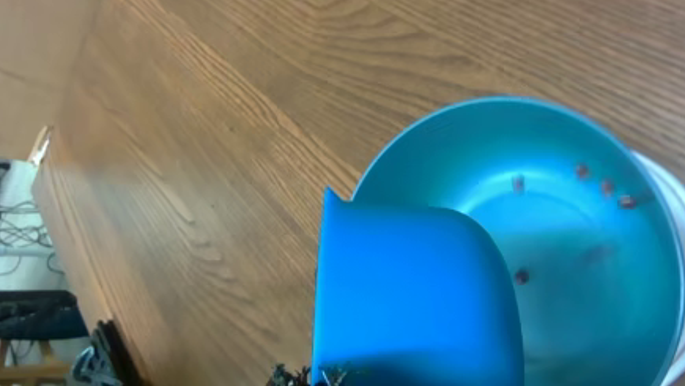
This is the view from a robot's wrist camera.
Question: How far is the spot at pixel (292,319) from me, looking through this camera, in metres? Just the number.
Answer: 0.448

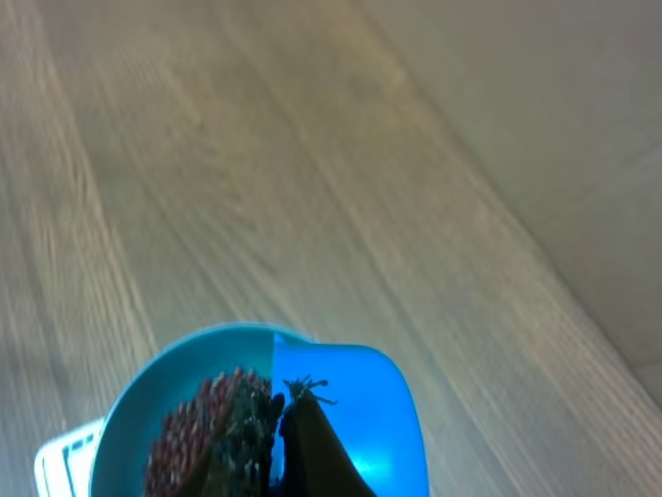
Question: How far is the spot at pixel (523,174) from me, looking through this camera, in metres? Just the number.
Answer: 0.456

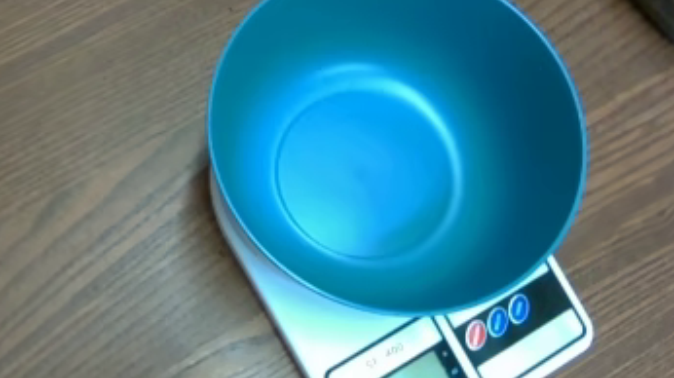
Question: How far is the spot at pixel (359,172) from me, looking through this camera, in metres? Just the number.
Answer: 0.346

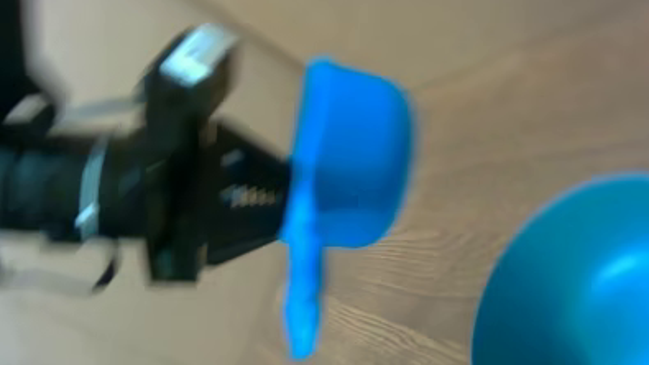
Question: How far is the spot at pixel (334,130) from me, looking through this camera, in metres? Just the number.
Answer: 0.220

